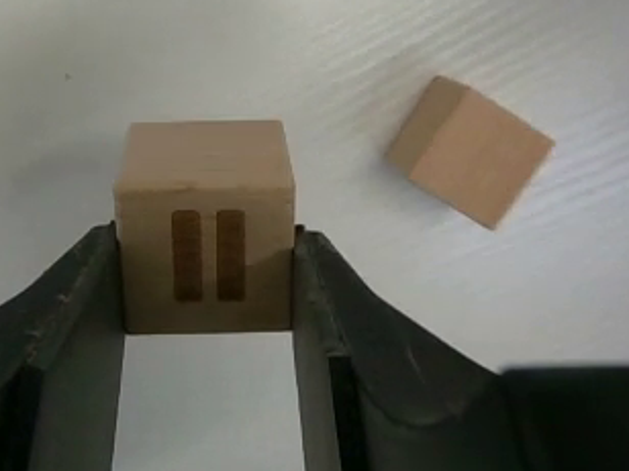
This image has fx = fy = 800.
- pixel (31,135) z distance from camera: 0.225 m
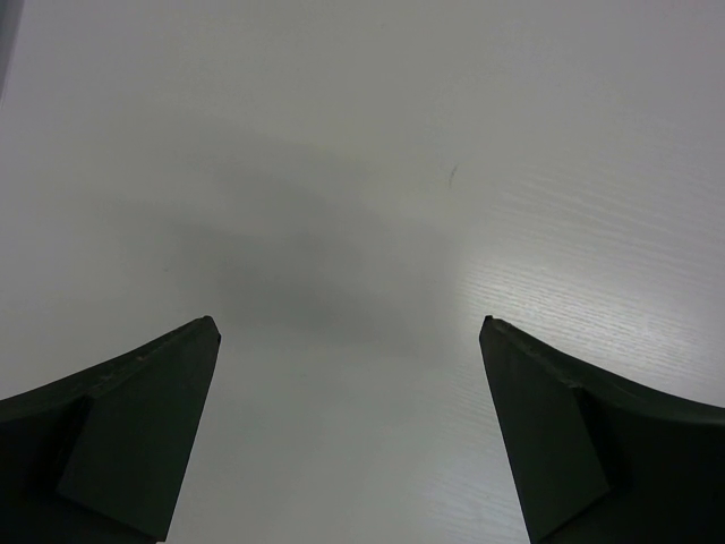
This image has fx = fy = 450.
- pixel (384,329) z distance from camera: 0.301 m
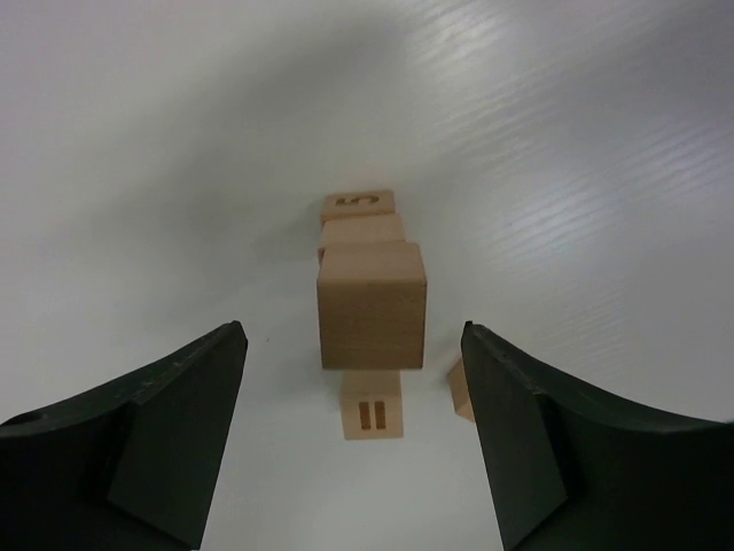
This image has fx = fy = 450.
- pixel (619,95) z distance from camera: 0.179 m
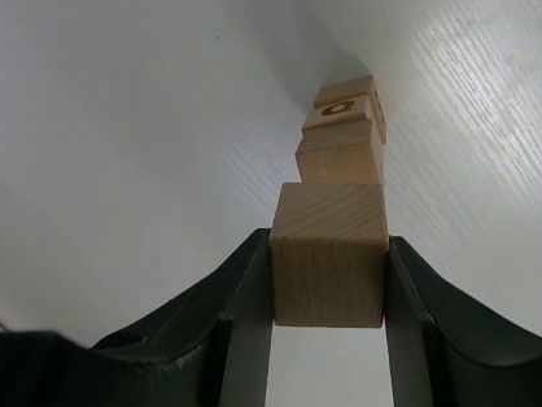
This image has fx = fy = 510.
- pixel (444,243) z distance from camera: 0.294 m
